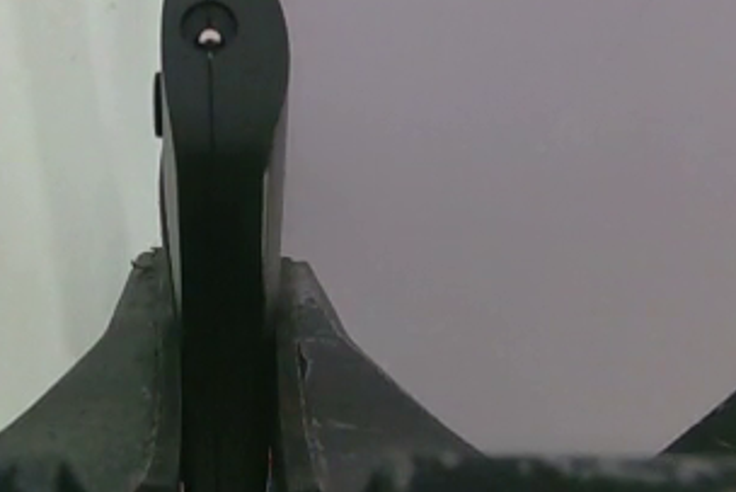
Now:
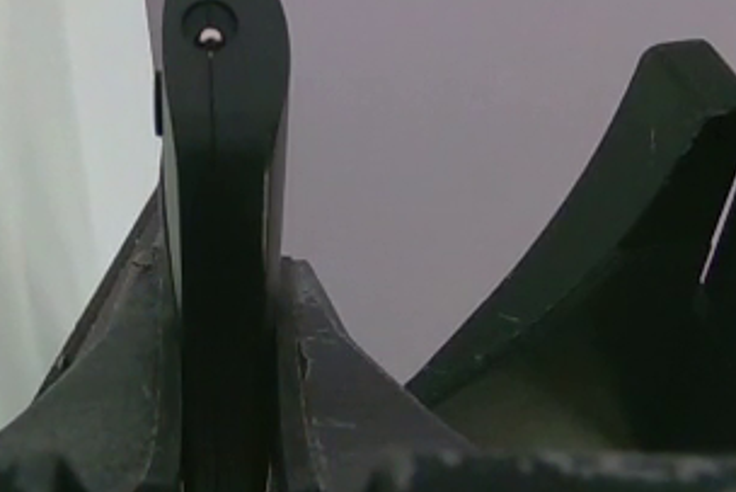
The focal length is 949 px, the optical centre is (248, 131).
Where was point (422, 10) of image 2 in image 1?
[485, 51]
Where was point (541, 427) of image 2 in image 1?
hidden
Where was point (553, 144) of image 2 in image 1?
[617, 184]
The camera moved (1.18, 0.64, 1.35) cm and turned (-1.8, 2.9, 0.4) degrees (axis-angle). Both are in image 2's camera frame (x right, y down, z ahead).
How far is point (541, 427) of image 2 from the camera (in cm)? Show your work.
Match in image 1: hidden, so can't triangulate
Depth ≈ 18.6 cm
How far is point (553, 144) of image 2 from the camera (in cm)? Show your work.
Match in image 1: (617, 184)
Lens distortion: small
Corrected for the turn = (617, 184) rotated by (1.8, -2.9, -0.4) degrees = (563, 151)
Parallax in x = 563 - 553 = 10 px
Pixels from centre = 563 - 248 = 315 px
Depth = (focal length × move right - pixels from centre × move ahead) / parallax = (949 × 1.18 - 315 × 1.35) / 10 = (1119.82 - 425.25) / 10 = 694.57 / 10 = 69.5 cm
